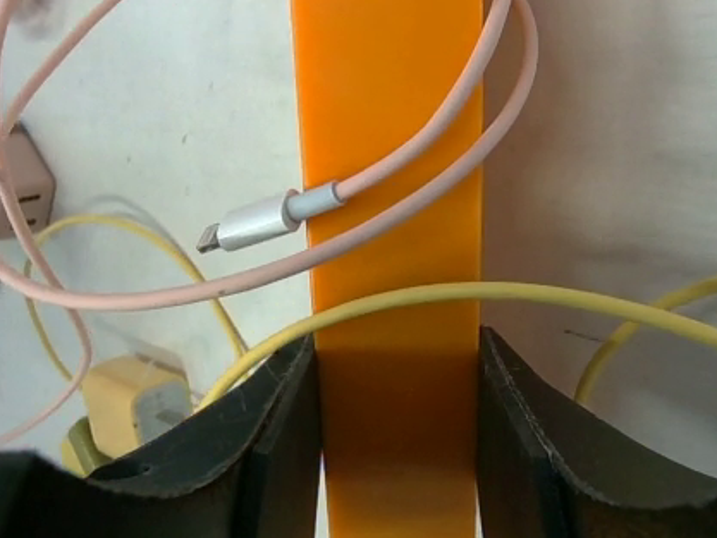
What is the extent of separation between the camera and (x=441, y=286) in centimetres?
11.7

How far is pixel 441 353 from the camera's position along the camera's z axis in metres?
0.126

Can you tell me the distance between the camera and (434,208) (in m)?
0.119

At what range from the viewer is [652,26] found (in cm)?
12.4

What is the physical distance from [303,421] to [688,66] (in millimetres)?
95

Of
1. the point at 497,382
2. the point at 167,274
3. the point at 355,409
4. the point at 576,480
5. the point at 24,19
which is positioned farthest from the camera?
the point at 24,19

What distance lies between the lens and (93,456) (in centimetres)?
32.0

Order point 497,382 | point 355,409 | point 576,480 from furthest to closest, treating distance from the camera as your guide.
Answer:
point 355,409
point 497,382
point 576,480

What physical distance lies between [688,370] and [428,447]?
0.056 m

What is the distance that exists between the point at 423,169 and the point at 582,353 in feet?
0.213

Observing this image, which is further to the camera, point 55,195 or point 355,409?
point 55,195

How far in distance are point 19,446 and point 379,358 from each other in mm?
445

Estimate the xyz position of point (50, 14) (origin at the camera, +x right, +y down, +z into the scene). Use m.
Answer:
(-0.131, -0.109, 0.295)

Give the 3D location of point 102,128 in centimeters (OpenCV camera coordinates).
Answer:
(-10.6, -5.8, 28.6)

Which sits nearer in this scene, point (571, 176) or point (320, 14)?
point (320, 14)

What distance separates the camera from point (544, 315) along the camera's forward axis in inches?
6.17

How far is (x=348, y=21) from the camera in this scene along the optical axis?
0.356 ft

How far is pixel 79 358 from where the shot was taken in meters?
0.365

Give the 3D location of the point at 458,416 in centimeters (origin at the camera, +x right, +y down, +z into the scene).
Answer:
(1.9, 2.9, 13.1)

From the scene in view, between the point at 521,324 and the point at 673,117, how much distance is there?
2.35 inches

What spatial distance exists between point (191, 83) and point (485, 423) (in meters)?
0.170

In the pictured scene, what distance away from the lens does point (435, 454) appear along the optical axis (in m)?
0.134

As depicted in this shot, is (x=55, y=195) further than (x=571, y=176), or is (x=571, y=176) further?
(x=55, y=195)
